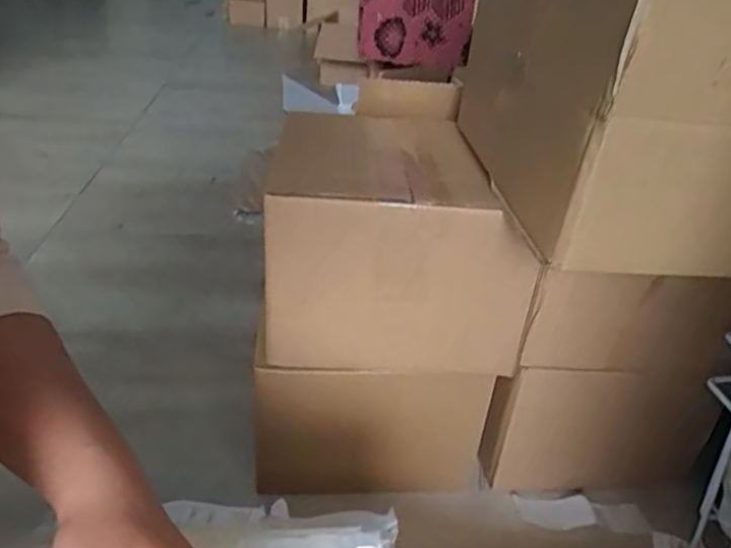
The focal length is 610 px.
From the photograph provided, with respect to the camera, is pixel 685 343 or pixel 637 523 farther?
pixel 637 523

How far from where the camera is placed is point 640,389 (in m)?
0.59

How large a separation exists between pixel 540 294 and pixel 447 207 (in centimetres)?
10.9

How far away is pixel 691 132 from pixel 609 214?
6.3cm

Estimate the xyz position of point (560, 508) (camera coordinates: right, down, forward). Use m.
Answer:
(0.204, 0.245, 0.639)

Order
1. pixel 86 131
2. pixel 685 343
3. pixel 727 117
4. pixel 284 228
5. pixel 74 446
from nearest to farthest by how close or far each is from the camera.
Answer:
pixel 74 446, pixel 727 117, pixel 284 228, pixel 685 343, pixel 86 131

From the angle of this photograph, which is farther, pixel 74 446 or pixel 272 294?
pixel 272 294

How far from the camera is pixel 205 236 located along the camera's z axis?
1.11m

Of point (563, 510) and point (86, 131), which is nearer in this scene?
point (563, 510)

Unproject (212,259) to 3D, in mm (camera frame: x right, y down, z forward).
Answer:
(-267, -25, 1064)

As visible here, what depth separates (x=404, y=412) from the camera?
583 mm

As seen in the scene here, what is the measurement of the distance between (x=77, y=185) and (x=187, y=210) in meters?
0.33

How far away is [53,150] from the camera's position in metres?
1.43

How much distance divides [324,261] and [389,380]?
0.14m

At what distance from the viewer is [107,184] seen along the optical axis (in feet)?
4.25

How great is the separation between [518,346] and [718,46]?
278 millimetres

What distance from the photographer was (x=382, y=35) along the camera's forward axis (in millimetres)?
1662

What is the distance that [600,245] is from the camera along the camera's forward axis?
38.5cm

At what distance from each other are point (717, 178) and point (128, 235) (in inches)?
39.33

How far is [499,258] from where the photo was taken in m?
0.47

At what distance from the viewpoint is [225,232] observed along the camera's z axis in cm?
110.9

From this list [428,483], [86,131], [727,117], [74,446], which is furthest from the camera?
[86,131]

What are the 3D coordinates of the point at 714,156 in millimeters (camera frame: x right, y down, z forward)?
(204, -69, 359)
